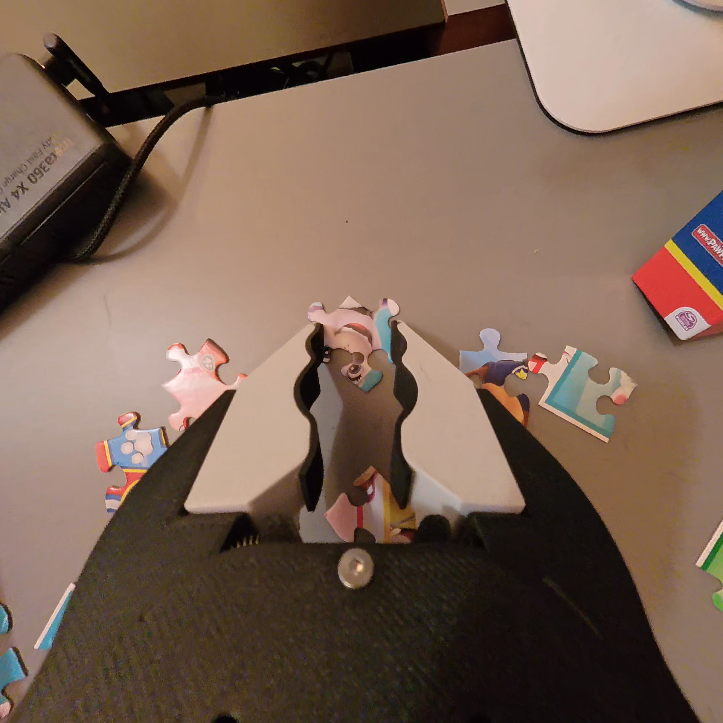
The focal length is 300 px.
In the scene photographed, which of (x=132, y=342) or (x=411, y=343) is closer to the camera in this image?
(x=411, y=343)

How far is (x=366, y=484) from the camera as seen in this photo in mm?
148

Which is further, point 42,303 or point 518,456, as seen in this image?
point 42,303

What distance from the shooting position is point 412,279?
0.155 m

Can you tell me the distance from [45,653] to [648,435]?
306 millimetres

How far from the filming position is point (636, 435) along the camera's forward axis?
148 millimetres

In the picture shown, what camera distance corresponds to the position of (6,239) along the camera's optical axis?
13.2cm

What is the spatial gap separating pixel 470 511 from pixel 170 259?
175 mm

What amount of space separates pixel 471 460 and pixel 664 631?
0.166m

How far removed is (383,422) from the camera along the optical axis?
15.0 centimetres

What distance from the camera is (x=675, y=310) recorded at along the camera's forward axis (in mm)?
136

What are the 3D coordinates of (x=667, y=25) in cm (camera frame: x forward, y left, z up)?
(15.9, -16.0, 17.6)

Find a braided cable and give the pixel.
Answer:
(129,183)

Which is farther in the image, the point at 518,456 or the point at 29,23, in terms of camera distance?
the point at 29,23

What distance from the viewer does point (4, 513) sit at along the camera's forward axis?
0.148 m

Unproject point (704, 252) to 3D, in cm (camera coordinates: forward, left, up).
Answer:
(12.1, -13.6, 4.3)

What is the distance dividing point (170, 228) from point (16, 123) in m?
0.066

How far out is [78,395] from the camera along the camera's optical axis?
152mm
